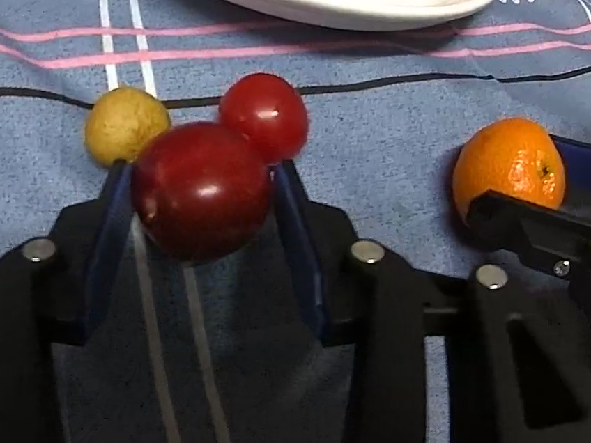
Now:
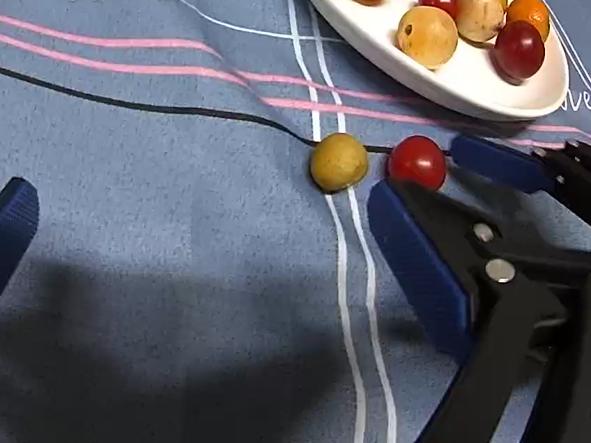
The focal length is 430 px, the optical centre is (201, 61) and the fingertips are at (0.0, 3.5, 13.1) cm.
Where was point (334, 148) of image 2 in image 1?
[103, 110]
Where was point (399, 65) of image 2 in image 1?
out of view
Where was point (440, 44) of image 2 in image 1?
out of view
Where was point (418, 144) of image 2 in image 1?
[257, 85]
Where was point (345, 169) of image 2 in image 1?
[115, 135]
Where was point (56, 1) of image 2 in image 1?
out of view
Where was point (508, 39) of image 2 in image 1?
out of view
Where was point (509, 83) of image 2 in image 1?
out of view
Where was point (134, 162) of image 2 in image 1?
out of view
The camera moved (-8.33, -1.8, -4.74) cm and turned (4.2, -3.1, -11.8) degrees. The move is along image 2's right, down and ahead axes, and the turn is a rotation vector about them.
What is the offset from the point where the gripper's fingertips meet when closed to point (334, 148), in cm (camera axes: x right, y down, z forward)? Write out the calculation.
In image 1: (103, 110)
Lens distortion: small
With the camera's turn undone = (103, 110) rotated by (-4.2, 3.1, 11.8) degrees = (115, 123)
Shift in x = 115 - 334 = -219 px
Pixels from centre = 115 - 201 = -86 px
Depth = (focal length * move right - pixels from centre * move ahead) / shift = (430 * (-8.33) - (-86) * (-4.74)) / (-219) = (-3581.9 - 407.64) / (-219) = -3989.54 / (-219) = 18.2 cm
Right of the camera: about 5.9 cm
Down from the camera: about 3.9 cm
From the fingertips = (right, down, depth) - fingertips = (5.9, 3.9, 18.2) - (0.0, 3.5, 13.1) = (5.9, 0.4, 5.1) cm
Between the fingers? no
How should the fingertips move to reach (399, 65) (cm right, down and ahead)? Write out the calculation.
In image 1: out of view, so can't triangulate
Estimated depth: about 19.8 cm
Right of the camera: about 9.9 cm
Down from the camera: about 0.2 cm
From the fingertips = (right, down, depth) - fingertips = (9.9, 0.2, 19.8) - (0.0, 3.5, 13.1) = (9.9, -3.3, 6.7) cm
Between the fingers? no
